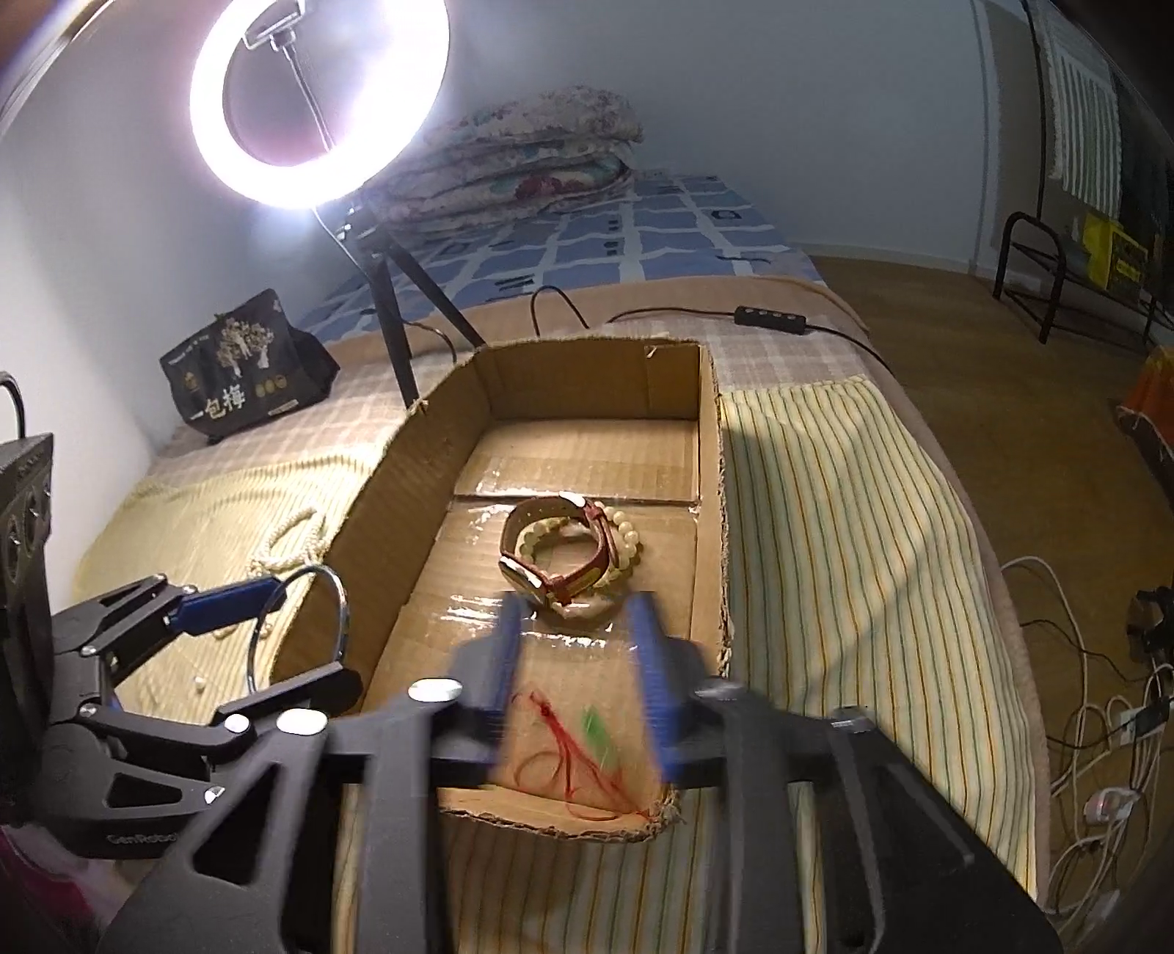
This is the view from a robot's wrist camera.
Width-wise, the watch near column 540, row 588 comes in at 5.7cm.
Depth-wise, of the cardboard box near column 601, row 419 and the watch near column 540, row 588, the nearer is the watch.
